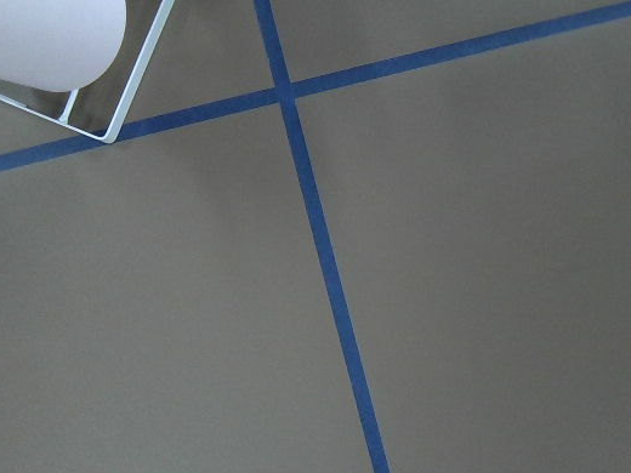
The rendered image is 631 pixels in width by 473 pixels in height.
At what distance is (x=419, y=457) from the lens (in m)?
0.359

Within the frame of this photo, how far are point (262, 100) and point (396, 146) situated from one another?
3.48 inches

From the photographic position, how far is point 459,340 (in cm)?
35.8

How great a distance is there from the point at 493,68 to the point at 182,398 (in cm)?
28.7

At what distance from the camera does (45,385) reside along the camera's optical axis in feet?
1.171

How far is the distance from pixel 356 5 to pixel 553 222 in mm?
186

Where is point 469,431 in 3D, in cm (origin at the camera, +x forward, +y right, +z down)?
(35.9, 9.9, 12.6)

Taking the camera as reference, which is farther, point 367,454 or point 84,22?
point 367,454

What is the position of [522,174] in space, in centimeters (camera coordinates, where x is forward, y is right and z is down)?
(35.7, 13.2, -4.0)

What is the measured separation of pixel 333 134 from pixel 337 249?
0.238 ft

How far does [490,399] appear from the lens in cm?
35.8

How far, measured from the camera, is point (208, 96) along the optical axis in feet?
1.169

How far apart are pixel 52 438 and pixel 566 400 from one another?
0.329 m

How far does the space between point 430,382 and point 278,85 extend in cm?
21.2

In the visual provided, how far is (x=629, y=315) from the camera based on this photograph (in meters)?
0.359

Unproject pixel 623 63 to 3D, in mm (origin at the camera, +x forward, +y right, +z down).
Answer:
(357, 197, -111)

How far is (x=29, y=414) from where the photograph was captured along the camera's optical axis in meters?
0.357

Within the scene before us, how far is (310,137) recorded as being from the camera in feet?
1.171

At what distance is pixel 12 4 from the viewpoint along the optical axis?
209 millimetres

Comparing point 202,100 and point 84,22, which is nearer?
point 84,22
